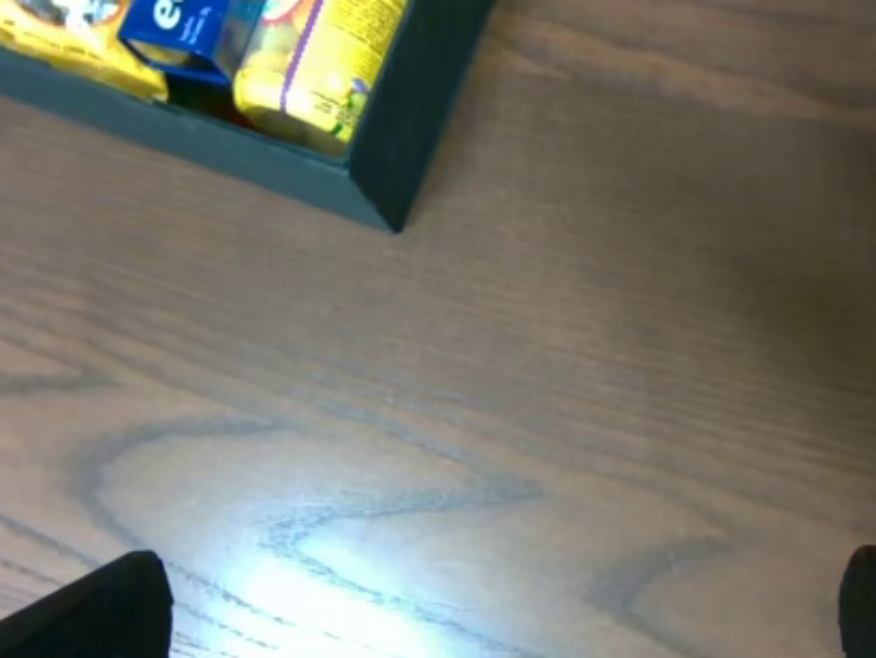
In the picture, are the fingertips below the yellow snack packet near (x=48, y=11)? Yes.
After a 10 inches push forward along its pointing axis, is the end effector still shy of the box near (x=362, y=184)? No.
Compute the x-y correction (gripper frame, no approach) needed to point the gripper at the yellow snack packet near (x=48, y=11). Left 6.3 inches; up 3.1 inches.
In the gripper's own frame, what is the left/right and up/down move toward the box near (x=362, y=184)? Left 1.9 inches; up 0.9 inches.
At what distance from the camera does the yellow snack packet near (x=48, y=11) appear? Around 9.6 inches.
